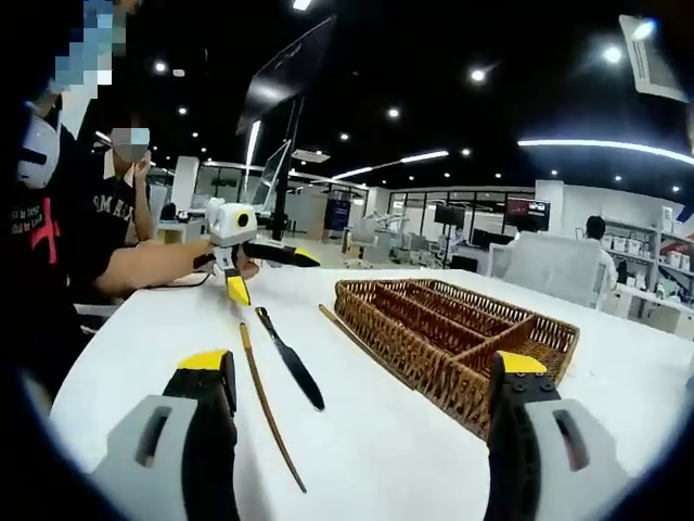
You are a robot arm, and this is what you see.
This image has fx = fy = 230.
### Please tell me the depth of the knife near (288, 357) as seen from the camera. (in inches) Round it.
9

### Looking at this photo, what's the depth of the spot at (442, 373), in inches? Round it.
7

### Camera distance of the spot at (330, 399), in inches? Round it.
7

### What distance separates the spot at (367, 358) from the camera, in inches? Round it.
10

